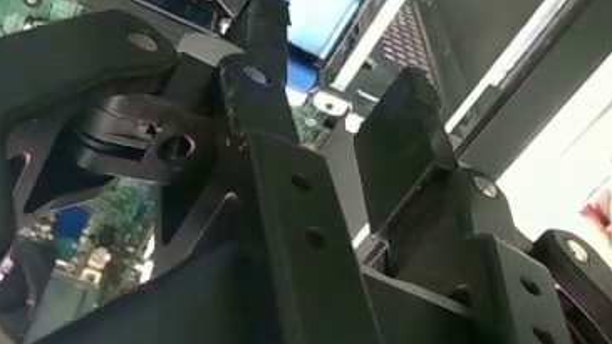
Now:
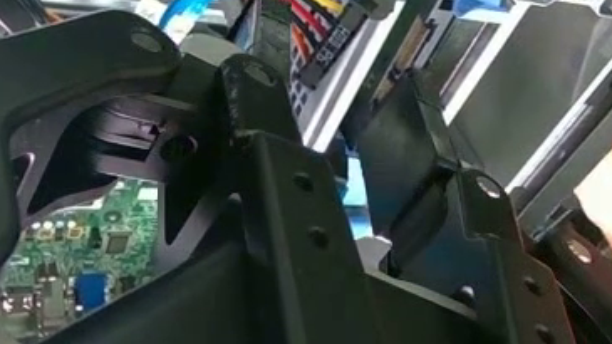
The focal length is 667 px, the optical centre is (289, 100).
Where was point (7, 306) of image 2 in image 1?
out of view
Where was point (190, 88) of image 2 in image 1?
on the gripper
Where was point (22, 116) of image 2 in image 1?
on the gripper
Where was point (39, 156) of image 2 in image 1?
on the gripper
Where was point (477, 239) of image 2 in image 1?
on the gripper
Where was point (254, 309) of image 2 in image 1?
on the gripper
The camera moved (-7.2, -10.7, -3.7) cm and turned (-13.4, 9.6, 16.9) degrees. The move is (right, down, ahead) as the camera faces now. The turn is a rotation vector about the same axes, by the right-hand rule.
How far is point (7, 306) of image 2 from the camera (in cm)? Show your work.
In image 1: out of view, so can't triangulate
Depth by eye ≈ 47.1 cm
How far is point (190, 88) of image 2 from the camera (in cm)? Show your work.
In image 1: it moves with the camera, so can't triangulate
Depth by eye ≈ 11.8 cm
